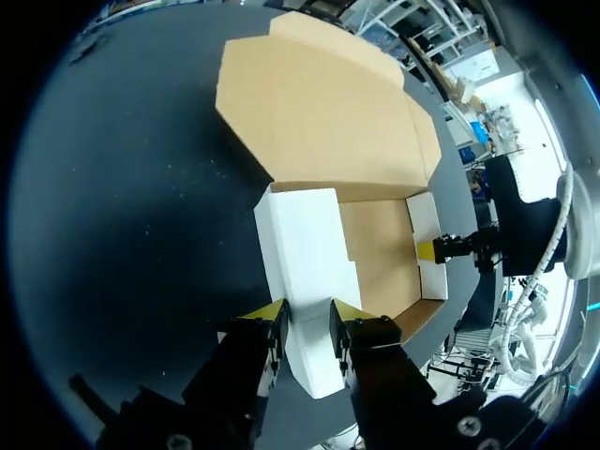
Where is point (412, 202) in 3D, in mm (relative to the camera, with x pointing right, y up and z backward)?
(135, 38, -228)

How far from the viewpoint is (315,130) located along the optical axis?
118 millimetres

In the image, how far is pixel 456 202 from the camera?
353 millimetres

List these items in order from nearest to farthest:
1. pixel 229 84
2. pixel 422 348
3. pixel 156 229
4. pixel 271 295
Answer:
pixel 229 84, pixel 156 229, pixel 271 295, pixel 422 348

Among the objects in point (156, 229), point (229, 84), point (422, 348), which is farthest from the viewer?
point (422, 348)

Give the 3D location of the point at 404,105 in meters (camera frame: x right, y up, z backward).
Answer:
(0.112, 0.149, -0.176)

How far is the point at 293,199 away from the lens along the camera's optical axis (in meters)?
0.11

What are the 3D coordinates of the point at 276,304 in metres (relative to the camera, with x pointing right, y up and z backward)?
(-0.018, -0.040, -0.103)

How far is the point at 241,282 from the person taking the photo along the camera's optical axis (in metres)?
0.13

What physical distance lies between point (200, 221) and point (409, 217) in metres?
0.23

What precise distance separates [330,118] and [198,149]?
101 mm

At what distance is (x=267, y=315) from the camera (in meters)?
0.09

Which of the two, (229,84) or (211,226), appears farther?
(211,226)

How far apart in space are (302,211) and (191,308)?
0.324 feet

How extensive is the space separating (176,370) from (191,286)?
0.232 feet

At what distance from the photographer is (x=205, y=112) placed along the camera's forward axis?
12.7 centimetres

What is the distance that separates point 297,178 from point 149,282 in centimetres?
12.1

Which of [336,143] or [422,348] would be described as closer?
[336,143]

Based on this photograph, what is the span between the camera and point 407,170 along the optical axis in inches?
6.92

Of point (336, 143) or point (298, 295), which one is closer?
point (298, 295)

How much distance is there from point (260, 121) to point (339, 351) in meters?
0.13

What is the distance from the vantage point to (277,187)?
0.377 ft

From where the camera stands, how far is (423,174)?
194 millimetres
